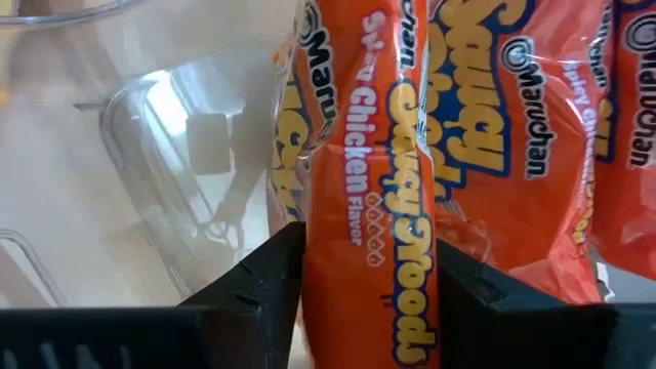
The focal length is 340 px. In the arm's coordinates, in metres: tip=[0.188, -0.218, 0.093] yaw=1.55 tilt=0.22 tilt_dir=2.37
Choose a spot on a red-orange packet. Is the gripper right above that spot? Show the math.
Red-orange packet: pixel (374, 206)
Spot straight below the gripper: (356, 239)
Gap right in the image: about -0.004 m
Gap up in the image: about 0.021 m
Image right, in the arm's axes = (cos(yaw), sin(yaw)) = (cos(1.55), sin(1.55)) = (0.021, 1.000)
Image up, in the arm's axes = (-sin(yaw), cos(yaw)) = (-1.000, 0.021)
Move = gap right * image right + gap up * image up = -0.004 * (0.021, 1.000) + 0.021 * (-1.000, 0.021) = (-0.021, -0.004) m
New position = tip + move = (0.188, -0.218) + (-0.021, -0.004) = (0.167, -0.222) m
Distance to move = sqrt((-0.021)^2 + (-0.004)^2) = 0.021 m
Lined up (within 0.02 m)? 0.021 >= 0.02, so no
